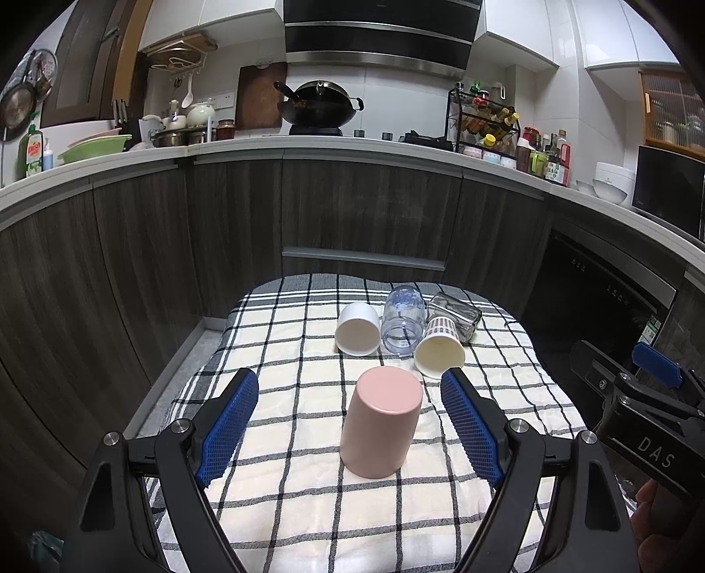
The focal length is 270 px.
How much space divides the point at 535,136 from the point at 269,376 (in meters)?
1.471

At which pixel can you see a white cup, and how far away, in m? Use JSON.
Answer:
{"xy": [358, 329], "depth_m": 0.390}

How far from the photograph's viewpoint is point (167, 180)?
69.2cm

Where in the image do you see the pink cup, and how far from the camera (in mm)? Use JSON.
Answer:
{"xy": [381, 423], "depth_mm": 199}

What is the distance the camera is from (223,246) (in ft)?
3.080

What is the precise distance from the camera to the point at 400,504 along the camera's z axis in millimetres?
209

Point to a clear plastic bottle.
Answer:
(401, 318)

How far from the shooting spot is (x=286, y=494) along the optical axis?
0.691 feet

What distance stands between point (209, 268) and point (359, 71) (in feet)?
3.974

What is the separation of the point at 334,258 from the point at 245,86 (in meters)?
1.117

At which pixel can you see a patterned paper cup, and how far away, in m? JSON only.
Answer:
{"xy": [440, 349], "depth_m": 0.363}

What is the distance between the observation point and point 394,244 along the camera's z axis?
91.9 cm

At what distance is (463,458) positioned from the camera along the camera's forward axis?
10.03 inches

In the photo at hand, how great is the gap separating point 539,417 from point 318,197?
33.06 inches

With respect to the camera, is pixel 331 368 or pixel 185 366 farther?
pixel 185 366

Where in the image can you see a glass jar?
(455, 314)

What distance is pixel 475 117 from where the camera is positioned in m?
0.957

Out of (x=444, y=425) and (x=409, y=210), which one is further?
(x=409, y=210)

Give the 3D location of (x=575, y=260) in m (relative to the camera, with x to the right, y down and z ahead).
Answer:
(0.755, -0.132, 0.666)

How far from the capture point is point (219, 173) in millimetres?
794

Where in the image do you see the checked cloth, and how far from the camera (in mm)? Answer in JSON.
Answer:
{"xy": [282, 493], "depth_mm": 210}

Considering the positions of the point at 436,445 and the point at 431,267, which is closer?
the point at 436,445

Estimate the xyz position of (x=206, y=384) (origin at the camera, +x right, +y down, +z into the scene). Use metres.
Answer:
(-0.196, 0.116, 0.321)
